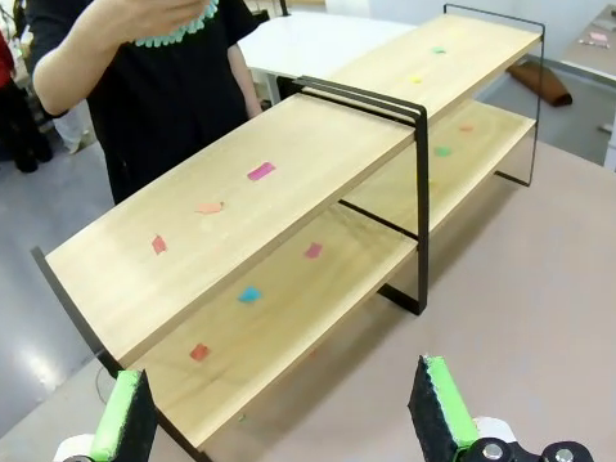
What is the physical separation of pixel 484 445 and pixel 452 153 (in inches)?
28.81

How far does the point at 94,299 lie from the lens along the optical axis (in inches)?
15.30

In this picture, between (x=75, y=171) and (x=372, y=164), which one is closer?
(x=372, y=164)

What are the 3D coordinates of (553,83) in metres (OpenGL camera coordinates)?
(1.672, 1.020, -2.780)

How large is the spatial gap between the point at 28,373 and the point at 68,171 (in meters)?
1.832

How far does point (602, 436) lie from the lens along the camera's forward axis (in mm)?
516

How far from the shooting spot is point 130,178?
998mm

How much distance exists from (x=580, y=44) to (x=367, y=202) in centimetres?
161.3

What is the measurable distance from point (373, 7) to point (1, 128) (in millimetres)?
2752

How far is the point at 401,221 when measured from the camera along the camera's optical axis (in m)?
0.668

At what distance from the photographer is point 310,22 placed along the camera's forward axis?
192.0 centimetres

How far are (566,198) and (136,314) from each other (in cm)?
85.4

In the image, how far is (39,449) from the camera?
1531 mm

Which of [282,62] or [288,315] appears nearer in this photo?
[288,315]

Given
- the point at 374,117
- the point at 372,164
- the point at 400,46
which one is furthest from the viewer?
the point at 400,46

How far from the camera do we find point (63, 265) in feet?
1.413

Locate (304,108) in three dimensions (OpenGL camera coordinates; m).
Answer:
(-0.004, 0.154, -0.576)

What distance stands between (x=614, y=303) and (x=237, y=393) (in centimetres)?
62.9

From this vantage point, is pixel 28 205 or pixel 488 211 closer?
pixel 488 211

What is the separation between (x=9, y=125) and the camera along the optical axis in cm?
295.8

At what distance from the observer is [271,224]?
0.425 meters

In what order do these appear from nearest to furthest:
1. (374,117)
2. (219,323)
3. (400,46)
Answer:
(374,117) < (219,323) < (400,46)

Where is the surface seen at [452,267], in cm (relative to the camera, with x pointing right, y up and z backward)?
(25.4, -6.1, -79.6)
